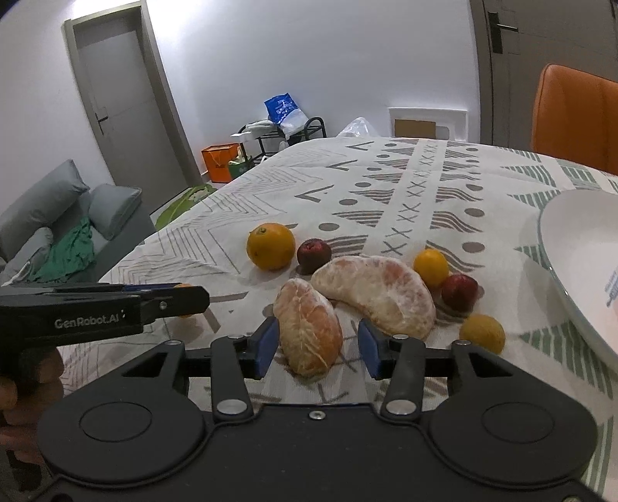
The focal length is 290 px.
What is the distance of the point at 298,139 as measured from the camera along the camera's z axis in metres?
1.831

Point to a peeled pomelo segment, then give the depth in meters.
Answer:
[309, 328], 0.130 meters

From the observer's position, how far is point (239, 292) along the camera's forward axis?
220 millimetres

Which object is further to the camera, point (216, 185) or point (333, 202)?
point (216, 185)

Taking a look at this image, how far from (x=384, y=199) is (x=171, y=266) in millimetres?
226

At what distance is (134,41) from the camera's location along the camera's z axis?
64.59 inches

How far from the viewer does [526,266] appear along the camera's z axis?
0.563ft

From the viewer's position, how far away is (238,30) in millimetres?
1568

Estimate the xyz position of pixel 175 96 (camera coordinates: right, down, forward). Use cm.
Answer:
(-129.6, -144.6, 211.0)

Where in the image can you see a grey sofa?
(58, 224)

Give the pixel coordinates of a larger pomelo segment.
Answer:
(377, 294)

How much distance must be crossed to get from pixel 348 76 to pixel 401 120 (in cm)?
42.6

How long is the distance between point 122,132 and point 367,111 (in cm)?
201.3

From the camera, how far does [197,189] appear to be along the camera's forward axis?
2547mm

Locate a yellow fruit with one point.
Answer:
[483, 333]

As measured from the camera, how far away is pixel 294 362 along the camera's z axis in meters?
0.132

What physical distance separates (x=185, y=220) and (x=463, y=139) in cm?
153.0

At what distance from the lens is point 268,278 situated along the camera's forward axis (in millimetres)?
227

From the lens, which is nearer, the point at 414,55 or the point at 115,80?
the point at 414,55

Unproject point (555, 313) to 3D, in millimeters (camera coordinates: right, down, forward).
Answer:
(153, 38, 135)

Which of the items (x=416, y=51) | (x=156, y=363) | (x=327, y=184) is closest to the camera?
(x=156, y=363)
